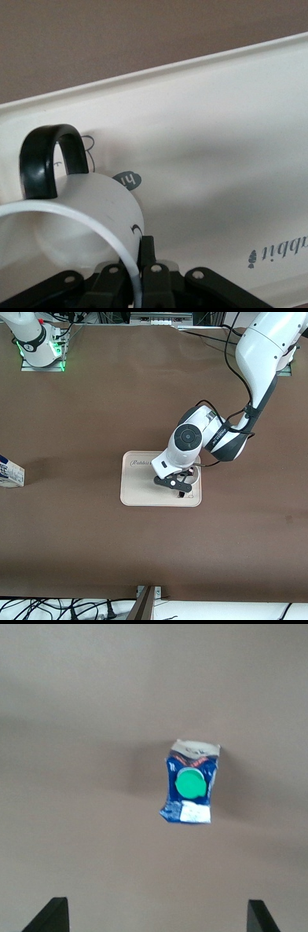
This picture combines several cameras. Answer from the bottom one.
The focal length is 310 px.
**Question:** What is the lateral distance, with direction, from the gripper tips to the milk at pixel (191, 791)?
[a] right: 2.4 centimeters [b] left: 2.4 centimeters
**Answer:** [a] right: 2.4 centimeters

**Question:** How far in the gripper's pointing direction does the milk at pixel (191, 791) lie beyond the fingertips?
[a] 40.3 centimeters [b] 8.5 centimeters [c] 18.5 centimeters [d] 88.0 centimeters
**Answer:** [c] 18.5 centimeters

